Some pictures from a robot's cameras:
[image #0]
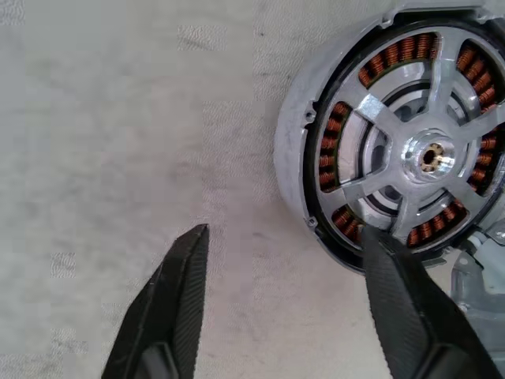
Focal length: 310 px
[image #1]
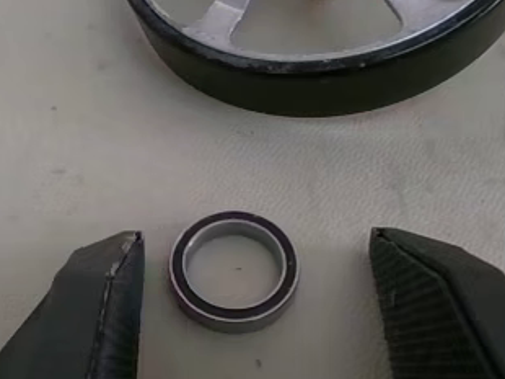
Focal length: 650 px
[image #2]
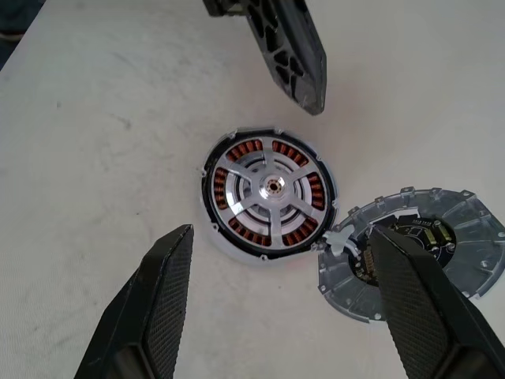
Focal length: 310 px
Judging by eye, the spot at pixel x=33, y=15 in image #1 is 12.7 centimetres from the camera.
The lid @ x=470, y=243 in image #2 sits 11.9 centimetres from the camera.
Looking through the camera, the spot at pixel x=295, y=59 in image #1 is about 9.7 centimetres away.
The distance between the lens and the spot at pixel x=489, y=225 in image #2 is 11.7 centimetres.
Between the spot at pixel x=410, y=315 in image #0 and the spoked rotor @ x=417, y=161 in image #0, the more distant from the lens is the spoked rotor @ x=417, y=161 in image #0.
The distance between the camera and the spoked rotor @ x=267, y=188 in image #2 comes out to 18.3 centimetres.
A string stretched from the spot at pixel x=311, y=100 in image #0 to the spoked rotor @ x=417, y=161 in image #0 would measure 4.2 centimetres.
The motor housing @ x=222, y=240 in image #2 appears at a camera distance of 17.5 centimetres.
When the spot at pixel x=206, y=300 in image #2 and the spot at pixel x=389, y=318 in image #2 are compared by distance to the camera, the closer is the spot at pixel x=389, y=318 in image #2.
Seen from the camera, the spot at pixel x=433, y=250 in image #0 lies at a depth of 12.0 centimetres.
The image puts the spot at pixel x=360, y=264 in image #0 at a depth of 11.3 centimetres.
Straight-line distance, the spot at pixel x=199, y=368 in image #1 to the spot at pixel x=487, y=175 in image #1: 5.4 centimetres.
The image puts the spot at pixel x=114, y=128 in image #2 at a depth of 18.9 centimetres.
